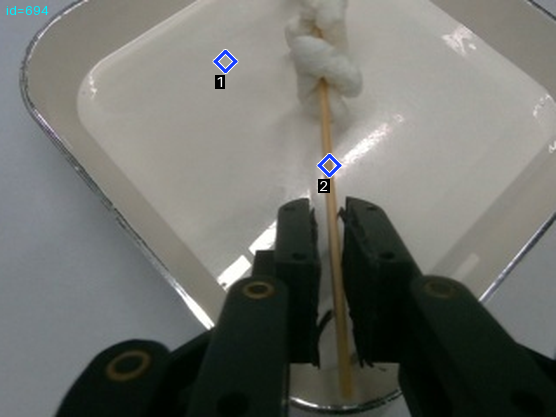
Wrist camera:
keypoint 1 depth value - 14 cm
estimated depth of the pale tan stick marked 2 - 10 cm
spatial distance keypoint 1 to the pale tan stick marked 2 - 6 cm
